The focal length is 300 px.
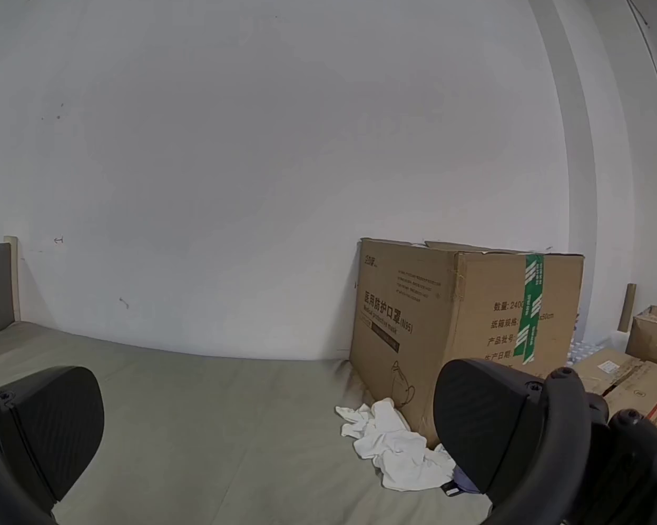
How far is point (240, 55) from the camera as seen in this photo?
3.212ft

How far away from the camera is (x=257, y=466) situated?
0.554 metres

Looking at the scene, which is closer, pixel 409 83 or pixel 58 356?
pixel 58 356

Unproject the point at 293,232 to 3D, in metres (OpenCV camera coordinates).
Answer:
(-0.132, -0.112, 1.118)

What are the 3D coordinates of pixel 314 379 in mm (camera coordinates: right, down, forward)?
(-38, 413, 1016)

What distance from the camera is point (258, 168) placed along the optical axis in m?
1.058

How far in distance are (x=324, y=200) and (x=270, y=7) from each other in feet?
3.016

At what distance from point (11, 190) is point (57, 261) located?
1.464ft

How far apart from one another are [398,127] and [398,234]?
17.62 inches

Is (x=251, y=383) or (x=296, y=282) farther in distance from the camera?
(x=296, y=282)

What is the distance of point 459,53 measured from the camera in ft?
3.965

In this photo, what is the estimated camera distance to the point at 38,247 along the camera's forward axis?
2.842 ft

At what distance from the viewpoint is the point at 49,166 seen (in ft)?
2.740

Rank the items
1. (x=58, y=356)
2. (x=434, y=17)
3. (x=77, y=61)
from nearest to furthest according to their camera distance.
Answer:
1. (x=58, y=356)
2. (x=77, y=61)
3. (x=434, y=17)

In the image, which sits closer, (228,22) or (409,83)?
(228,22)

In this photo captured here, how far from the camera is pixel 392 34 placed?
3.662 feet

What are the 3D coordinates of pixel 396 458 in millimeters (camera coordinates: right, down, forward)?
(166, 436, 576)

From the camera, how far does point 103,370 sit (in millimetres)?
749

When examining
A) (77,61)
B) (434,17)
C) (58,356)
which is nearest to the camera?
(58,356)

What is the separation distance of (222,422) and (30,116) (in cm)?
151.2

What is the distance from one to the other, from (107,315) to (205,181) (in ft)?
2.273

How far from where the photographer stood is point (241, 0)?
3.073 feet

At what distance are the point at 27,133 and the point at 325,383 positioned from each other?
1664mm
